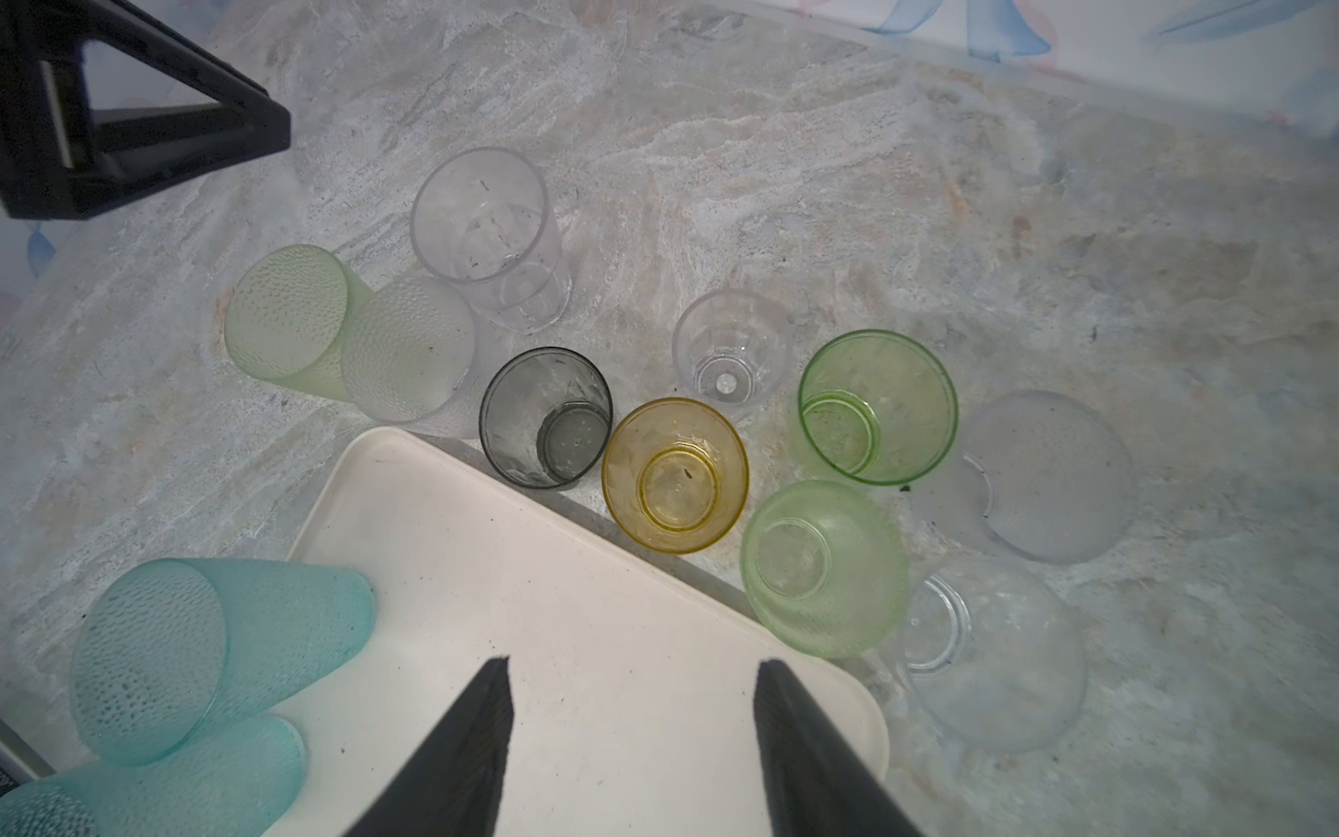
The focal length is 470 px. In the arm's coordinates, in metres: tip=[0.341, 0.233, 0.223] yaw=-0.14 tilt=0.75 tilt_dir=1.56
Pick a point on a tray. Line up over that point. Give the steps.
Tray: at (634, 658)
Spot straight below the gripper: (670, 600)
Offset right in the picture ≈ -0.023 m
Offset up in the picture ≈ -0.031 m
Picture right, in the arm's axes = (cos(yaw), sin(yaw)) = (cos(-0.14), sin(-0.14)) = (0.990, -0.140)
Picture up, in the arm's axes = (-sin(yaw), cos(yaw)) = (0.140, 0.990)
Move = offset right * picture right + offset up * picture up = -0.023 * (0.990, -0.140) + (-0.031) * (0.140, 0.990) = (-0.027, -0.027) m
Goal = tip + move = (0.341, 0.233) + (-0.027, -0.027) = (0.314, 0.206) m
Distance to move = sqrt((-0.027)^2 + (-0.027)^2) = 0.038 m
Already lined up (within 0.02 m)? 0.038 >= 0.02, so no
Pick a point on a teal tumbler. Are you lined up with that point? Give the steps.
Teal tumbler: at (225, 786)
Spot straight below the gripper: (670, 600)
Offset right in the picture ≈ -0.235 m
Offset up in the picture ≈ -0.084 m
Picture right, in the arm's axes = (cos(yaw), sin(yaw)) = (cos(-0.14), sin(-0.14)) = (0.990, -0.140)
Picture up, in the arm's axes = (-sin(yaw), cos(yaw)) = (0.140, 0.990)
Move = offset right * picture right + offset up * picture up = -0.235 * (0.990, -0.140) + (-0.084) * (0.140, 0.990) = (-0.244, -0.050) m
Goal = tip + move = (0.341, 0.233) + (-0.244, -0.050) = (0.097, 0.183) m
Distance to move = sqrt((-0.244)^2 + (-0.050)^2) = 0.249 m
Lined up (within 0.02 m)? 0.249 >= 0.02, so no
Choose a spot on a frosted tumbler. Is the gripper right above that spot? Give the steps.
Frosted tumbler: at (206, 637)
Spot straight below the gripper: (670, 600)
Offset right in the picture ≈ -0.198 m
Offset up in the picture ≈ -0.006 m
Picture right, in the arm's axes = (cos(yaw), sin(yaw)) = (cos(-0.14), sin(-0.14)) = (0.990, -0.140)
Picture up, in the arm's axes = (-sin(yaw), cos(yaw)) = (0.140, 0.990)
Move = offset right * picture right + offset up * picture up = -0.198 * (0.990, -0.140) + (-0.006) * (0.140, 0.990) = (-0.197, 0.022) m
Goal = tip + move = (0.341, 0.233) + (-0.197, 0.022) = (0.144, 0.255) m
Distance to move = sqrt((-0.197)^2 + 0.022^2) = 0.198 m
Lined up (within 0.02 m)? 0.198 >= 0.02, so no
